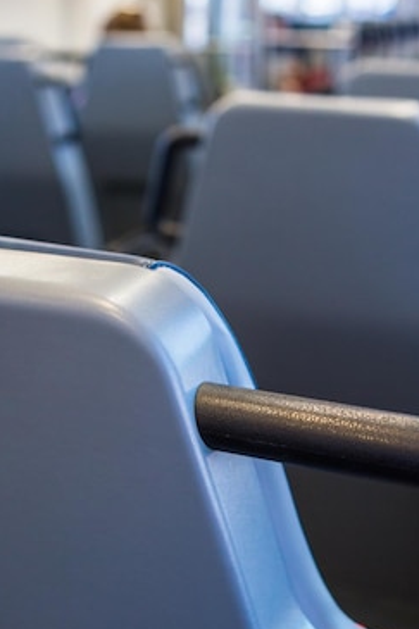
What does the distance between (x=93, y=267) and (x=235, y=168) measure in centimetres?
83

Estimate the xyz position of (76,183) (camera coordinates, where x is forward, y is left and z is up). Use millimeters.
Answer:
(2799, 359, 355)

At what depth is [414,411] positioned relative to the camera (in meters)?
1.49

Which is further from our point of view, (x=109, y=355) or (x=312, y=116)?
(x=312, y=116)

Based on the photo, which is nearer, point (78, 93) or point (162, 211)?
point (162, 211)

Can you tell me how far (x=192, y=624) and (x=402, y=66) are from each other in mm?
2374

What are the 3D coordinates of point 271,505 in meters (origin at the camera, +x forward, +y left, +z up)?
(0.70, -0.04, -0.13)

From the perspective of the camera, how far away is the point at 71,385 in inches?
23.5

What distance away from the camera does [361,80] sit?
269 cm

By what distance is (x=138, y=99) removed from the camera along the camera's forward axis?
3.63 meters

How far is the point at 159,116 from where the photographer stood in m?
3.61

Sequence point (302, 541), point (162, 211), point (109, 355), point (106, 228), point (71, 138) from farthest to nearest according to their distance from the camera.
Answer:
1. point (106, 228)
2. point (71, 138)
3. point (162, 211)
4. point (302, 541)
5. point (109, 355)

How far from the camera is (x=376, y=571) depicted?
5.04 feet

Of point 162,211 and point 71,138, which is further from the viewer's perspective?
point 71,138

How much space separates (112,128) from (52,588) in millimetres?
3135

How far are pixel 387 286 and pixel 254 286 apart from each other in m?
0.19

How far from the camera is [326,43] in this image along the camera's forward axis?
925 centimetres

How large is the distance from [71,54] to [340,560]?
3.38 metres

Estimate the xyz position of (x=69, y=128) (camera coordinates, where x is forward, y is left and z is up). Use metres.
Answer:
(2.79, 0.38, 0.50)

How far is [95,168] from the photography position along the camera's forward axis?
12.3 feet

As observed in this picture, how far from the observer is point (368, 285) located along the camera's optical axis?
4.68ft

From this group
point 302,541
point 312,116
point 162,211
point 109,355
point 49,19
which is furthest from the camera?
point 49,19
